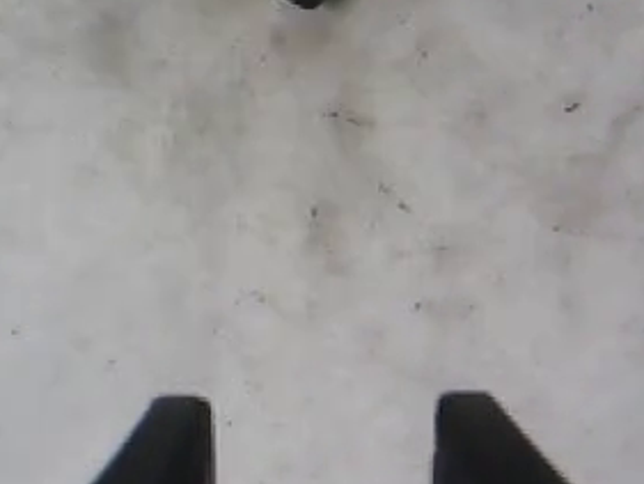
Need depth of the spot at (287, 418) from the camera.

28.7 centimetres

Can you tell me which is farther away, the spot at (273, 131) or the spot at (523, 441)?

the spot at (273, 131)

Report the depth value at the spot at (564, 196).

24.6 centimetres

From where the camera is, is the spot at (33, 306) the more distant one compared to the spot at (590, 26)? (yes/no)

yes

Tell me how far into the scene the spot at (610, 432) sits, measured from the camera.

24.5 centimetres

